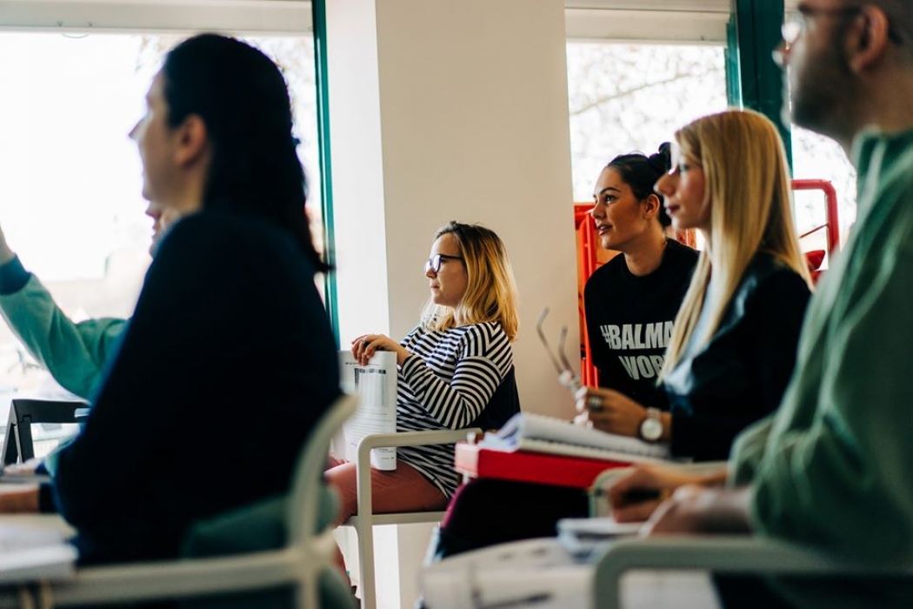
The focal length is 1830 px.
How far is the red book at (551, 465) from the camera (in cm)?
300.1
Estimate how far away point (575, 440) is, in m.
3.021
